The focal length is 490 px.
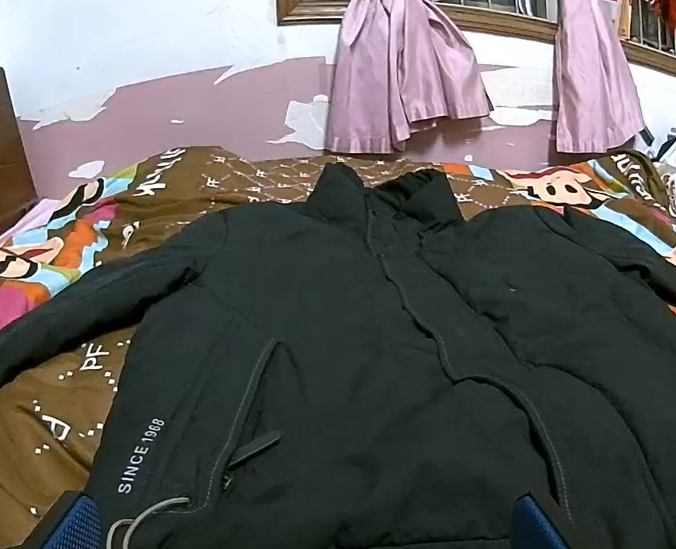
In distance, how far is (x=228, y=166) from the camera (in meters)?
1.089

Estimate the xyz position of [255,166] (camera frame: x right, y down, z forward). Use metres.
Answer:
(-0.203, -0.277, 1.193)

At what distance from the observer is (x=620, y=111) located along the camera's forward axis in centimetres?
137.2

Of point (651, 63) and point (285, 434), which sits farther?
point (651, 63)

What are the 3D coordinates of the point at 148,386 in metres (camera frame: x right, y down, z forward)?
(-0.113, 0.065, 0.269)

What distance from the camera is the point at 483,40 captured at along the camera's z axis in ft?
4.475

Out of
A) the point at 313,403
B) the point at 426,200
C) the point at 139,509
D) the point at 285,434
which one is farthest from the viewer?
the point at 426,200

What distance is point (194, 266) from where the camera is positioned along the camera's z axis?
454 mm

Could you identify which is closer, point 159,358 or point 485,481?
point 485,481

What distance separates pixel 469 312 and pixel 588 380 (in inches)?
6.97

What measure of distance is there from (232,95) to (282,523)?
141.3 centimetres

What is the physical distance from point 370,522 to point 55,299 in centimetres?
40.4

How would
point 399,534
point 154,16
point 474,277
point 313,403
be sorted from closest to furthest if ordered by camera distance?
point 399,534
point 313,403
point 474,277
point 154,16

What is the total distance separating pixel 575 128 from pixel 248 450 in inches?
61.28

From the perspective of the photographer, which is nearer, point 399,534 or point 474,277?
point 399,534

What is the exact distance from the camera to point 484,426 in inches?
7.68

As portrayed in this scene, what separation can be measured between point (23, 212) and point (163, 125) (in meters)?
0.504

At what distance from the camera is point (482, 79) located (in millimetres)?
1407

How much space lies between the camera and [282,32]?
1322 mm

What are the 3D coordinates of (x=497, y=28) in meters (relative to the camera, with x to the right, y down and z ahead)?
(0.512, -0.802, 1.356)

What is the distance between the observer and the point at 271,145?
56.40 inches

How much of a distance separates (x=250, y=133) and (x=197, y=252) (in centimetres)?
101.0

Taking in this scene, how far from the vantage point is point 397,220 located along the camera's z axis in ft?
2.290
